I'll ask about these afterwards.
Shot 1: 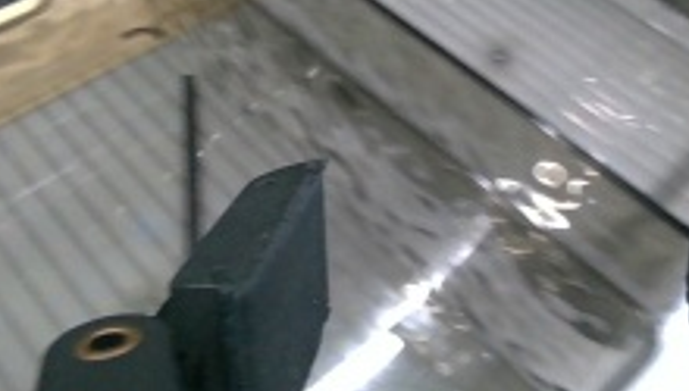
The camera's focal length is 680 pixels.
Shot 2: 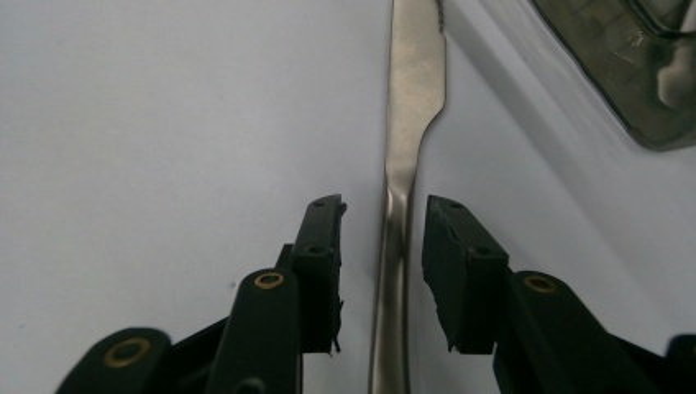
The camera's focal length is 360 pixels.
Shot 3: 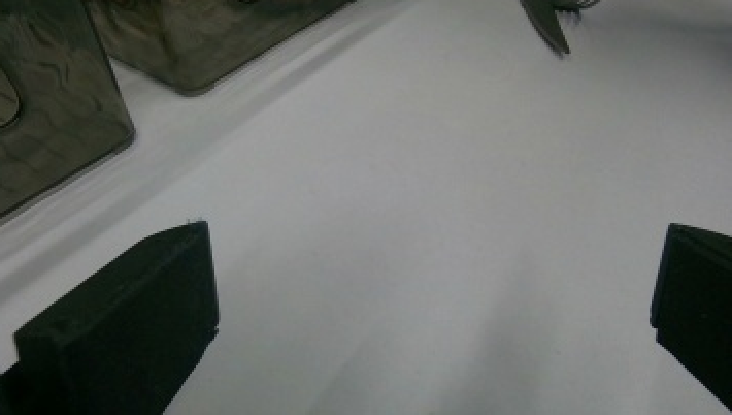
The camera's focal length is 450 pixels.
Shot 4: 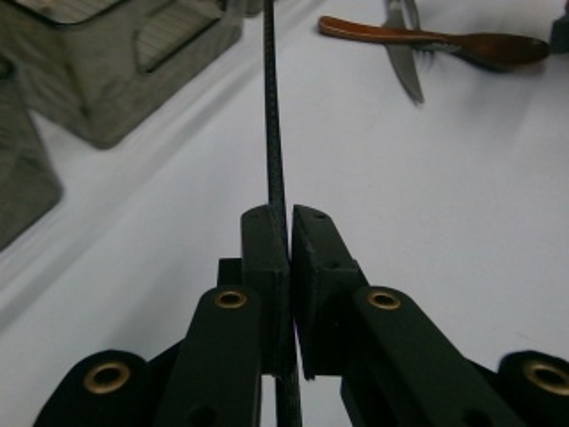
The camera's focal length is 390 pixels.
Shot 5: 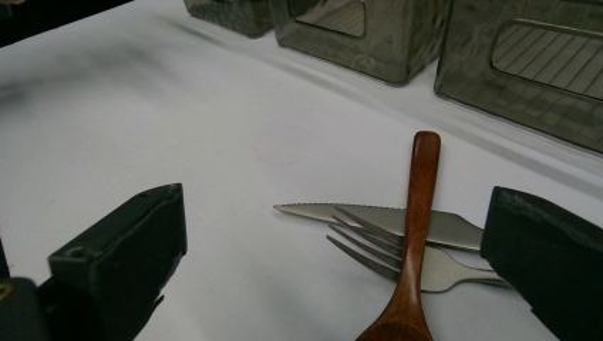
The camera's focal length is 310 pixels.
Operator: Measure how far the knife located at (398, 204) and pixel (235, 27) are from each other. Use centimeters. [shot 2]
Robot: 8.6cm.
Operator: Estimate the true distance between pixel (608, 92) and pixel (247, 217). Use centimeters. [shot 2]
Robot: 13.2cm.
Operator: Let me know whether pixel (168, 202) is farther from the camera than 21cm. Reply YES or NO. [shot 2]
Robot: NO.
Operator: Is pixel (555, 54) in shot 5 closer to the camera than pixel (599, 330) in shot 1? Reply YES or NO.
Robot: NO.
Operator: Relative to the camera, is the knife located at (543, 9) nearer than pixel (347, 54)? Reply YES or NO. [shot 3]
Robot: NO.
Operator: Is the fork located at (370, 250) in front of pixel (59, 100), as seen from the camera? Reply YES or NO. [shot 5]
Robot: YES.
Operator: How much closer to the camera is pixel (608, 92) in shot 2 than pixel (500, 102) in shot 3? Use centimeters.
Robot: 11.2cm.
